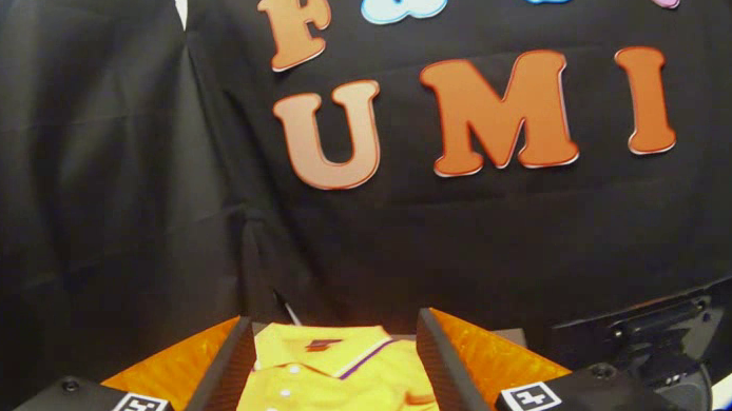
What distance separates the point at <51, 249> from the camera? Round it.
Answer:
Roughly 18 inches.
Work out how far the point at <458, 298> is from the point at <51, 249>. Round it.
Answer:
The distance is about 41 inches.
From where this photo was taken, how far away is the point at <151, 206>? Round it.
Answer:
Estimated at 29 inches.
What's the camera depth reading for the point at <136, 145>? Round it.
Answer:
28 inches, roughly.
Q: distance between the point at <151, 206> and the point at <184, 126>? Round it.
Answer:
Approximately 12 inches.
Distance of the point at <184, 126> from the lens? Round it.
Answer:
It's 34 inches away.
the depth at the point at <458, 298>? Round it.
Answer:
Approximately 37 inches.
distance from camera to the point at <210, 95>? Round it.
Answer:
It's 38 inches away.
